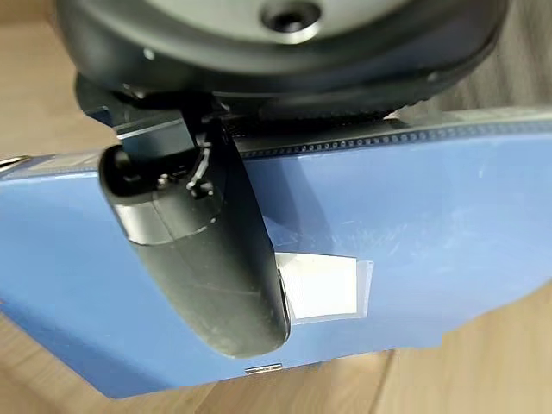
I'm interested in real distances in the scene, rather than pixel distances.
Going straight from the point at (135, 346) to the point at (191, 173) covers 14.7 cm.
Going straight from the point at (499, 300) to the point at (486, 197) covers 7.8 cm.
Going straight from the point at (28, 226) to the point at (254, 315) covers 9.3 cm.
